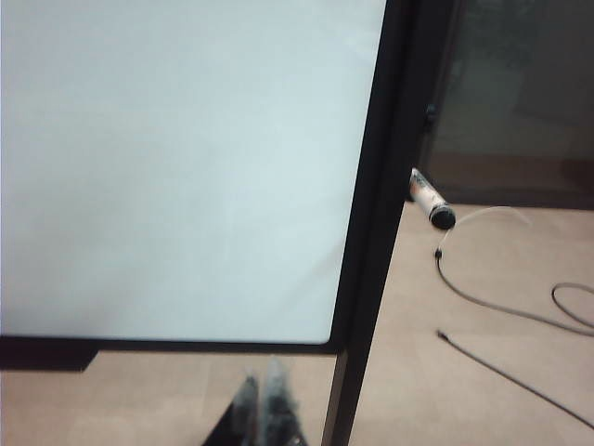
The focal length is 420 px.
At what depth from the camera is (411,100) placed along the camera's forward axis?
0.273 meters

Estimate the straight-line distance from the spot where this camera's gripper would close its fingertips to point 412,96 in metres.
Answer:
0.226

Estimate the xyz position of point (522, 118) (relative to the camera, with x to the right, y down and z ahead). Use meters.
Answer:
(1.009, -0.474, 1.948)

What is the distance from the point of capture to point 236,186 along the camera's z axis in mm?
311

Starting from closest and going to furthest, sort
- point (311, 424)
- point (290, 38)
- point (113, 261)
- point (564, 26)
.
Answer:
point (290, 38) → point (113, 261) → point (311, 424) → point (564, 26)

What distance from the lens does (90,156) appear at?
29.5 centimetres

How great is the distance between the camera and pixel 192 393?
3.724 ft

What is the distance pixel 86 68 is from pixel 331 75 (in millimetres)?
155

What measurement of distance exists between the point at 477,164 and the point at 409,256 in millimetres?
663

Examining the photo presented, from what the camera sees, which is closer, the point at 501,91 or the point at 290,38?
the point at 290,38

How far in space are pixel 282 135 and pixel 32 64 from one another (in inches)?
6.42

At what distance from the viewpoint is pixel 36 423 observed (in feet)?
3.349

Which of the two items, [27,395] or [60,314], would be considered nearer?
[60,314]

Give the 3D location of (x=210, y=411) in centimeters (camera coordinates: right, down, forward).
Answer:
(-23.7, 48.8, 109.3)

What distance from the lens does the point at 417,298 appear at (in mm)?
1518

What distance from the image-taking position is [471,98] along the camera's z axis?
74.09 inches

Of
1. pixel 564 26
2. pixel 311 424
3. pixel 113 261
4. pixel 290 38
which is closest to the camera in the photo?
pixel 290 38

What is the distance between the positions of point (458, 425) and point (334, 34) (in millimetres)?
1114

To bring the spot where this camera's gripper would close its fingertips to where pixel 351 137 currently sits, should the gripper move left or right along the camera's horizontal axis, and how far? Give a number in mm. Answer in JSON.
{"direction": "right", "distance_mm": 44}

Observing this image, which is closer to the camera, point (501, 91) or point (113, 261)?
point (113, 261)

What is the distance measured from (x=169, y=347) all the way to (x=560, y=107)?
2.122 m

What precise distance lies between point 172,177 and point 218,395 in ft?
3.202

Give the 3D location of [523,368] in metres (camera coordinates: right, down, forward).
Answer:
(0.669, 0.442, 1.281)

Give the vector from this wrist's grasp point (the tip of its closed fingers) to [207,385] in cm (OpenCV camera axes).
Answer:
(-25.1, 40.9, 106.3)

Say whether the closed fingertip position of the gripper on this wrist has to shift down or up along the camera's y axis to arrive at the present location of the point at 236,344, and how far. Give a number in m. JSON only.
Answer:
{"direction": "down", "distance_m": 0.072}

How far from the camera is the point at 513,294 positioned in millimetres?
1603

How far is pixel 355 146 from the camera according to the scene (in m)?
0.301
